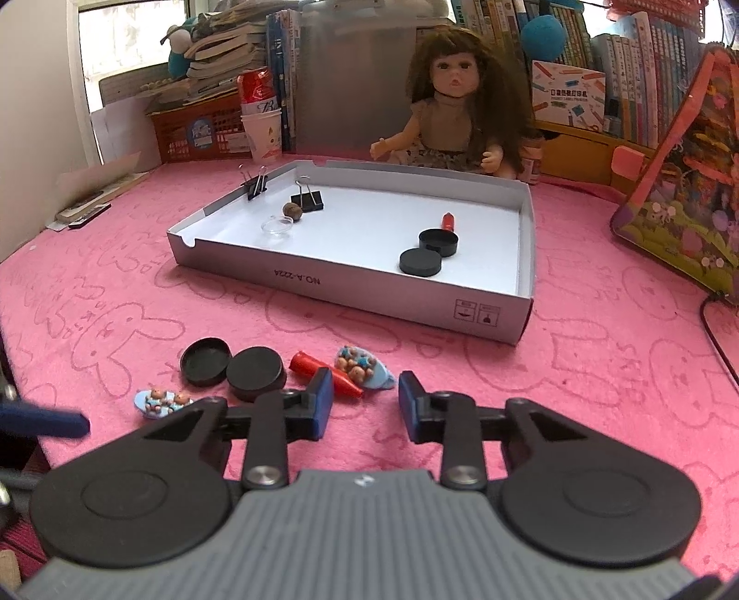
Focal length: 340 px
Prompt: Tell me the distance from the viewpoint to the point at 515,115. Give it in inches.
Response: 14.9

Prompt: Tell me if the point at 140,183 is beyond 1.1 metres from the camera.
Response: no

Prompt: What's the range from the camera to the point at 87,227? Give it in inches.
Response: 16.9

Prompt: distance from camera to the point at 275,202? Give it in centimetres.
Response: 39.0

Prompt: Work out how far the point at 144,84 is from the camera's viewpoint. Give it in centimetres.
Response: 62.9

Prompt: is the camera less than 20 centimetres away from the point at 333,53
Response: no

